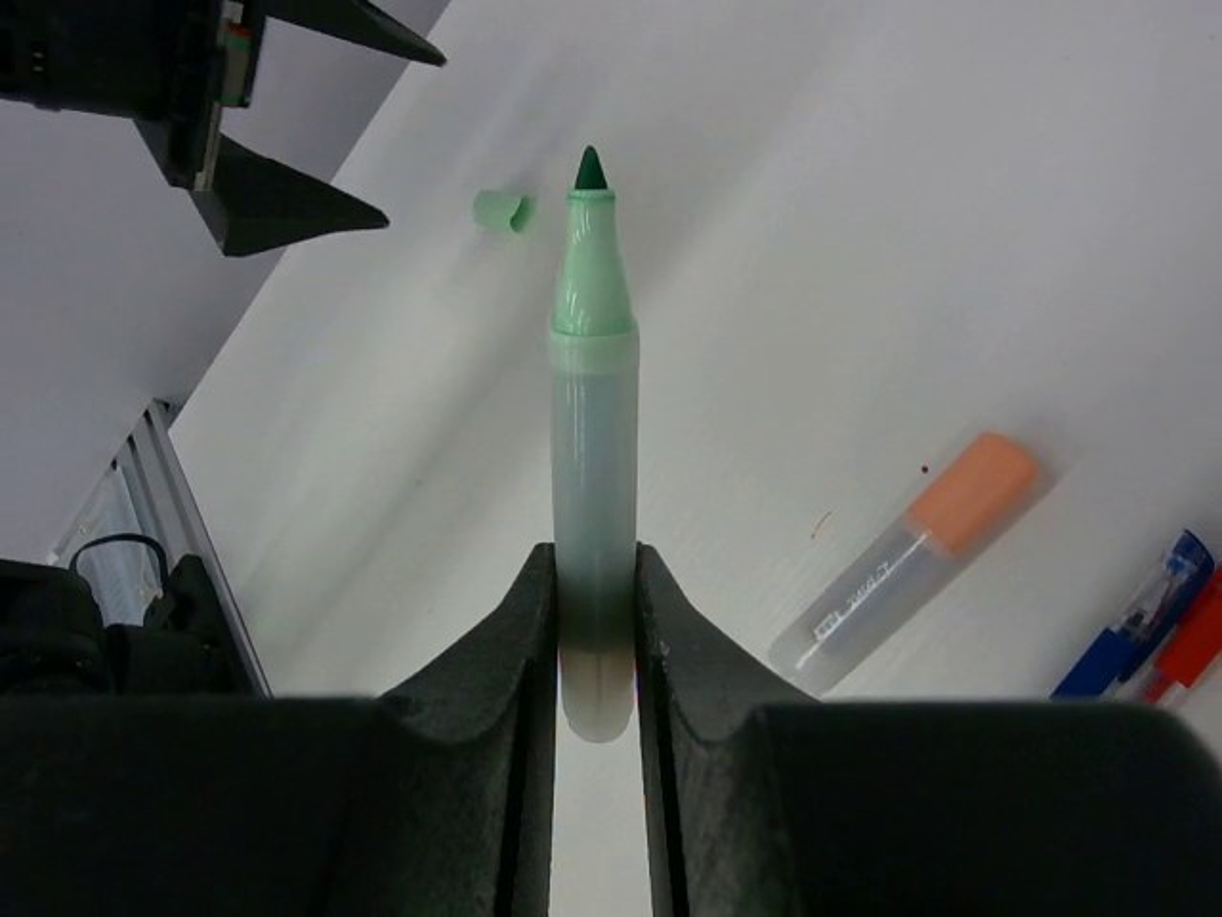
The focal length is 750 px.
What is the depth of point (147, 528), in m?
0.627
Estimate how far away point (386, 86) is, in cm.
65.6
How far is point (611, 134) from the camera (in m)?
0.440
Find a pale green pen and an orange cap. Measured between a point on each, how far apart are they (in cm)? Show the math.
Pale green pen: pixel (596, 342), depth ≈ 10.9 cm
Orange cap: pixel (990, 476), depth ≈ 25.7 cm
Gap across the image ≈ 13.6 cm
Depth gap = 25.7 − 10.9 = 14.8 cm
Straight-line distance = √(gap across the image² + depth gap²) = √(13.6² + 14.8²) = 20.1 cm
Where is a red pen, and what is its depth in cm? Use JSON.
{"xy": [1194, 644], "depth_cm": 22.0}
